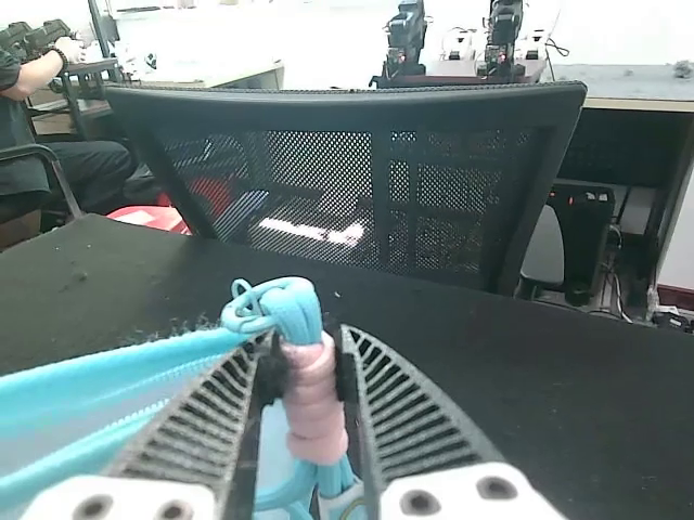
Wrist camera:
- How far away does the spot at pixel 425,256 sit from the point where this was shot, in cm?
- Around 50.6 cm
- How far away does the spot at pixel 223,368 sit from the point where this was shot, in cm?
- Around 11.4 cm
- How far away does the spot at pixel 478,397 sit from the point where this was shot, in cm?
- Around 35.2 cm
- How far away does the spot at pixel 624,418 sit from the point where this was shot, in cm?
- Around 32.9 cm
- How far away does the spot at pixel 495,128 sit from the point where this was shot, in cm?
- Around 40.9 cm
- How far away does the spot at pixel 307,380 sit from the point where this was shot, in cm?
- Around 13.3 cm
